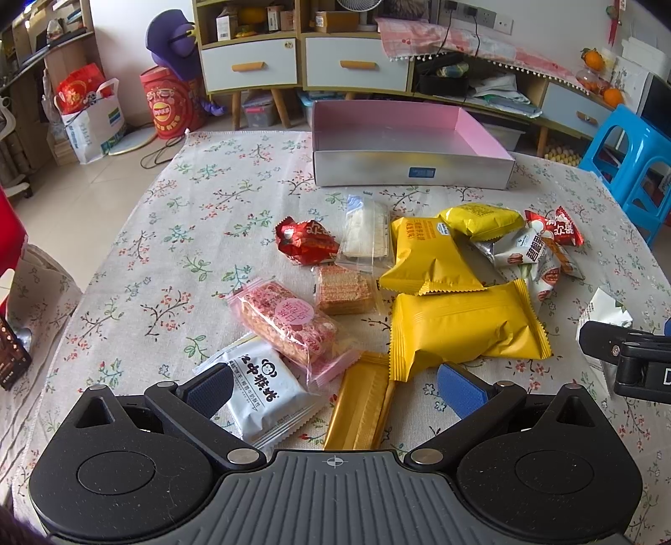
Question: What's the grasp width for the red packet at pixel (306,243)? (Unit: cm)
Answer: 3.8cm.

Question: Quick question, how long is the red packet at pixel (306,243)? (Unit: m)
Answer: 0.055m.

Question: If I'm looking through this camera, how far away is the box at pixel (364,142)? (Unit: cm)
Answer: 41.8cm.

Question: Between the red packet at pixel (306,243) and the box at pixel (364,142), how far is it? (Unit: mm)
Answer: 247mm.

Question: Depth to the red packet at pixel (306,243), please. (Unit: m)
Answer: 0.255m.

